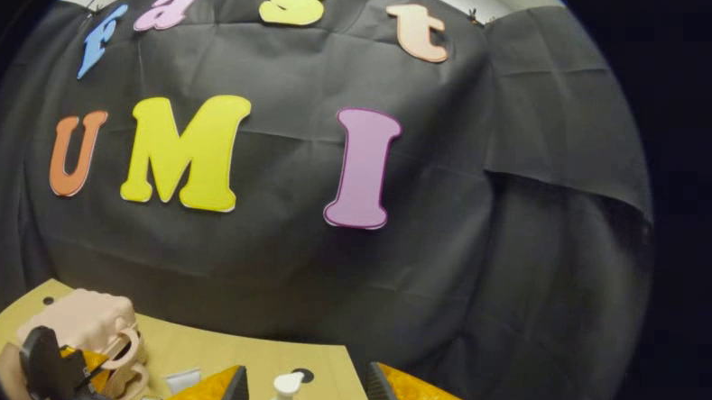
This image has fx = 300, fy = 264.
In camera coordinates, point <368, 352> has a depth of 771 mm.
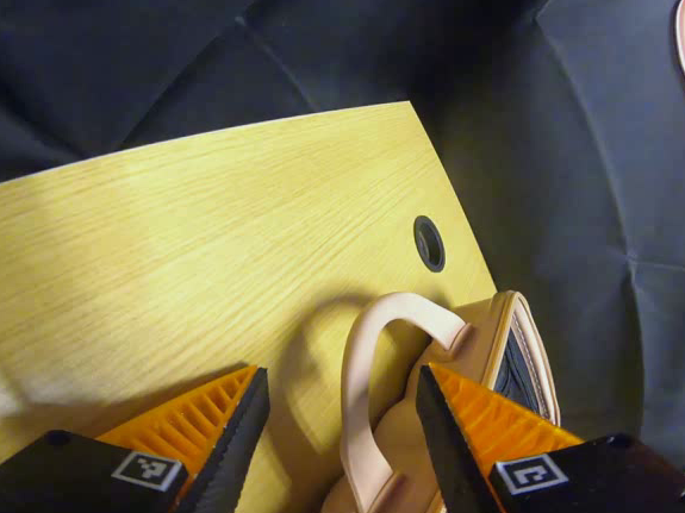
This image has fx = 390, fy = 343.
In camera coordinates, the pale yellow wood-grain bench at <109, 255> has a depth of 108 mm.
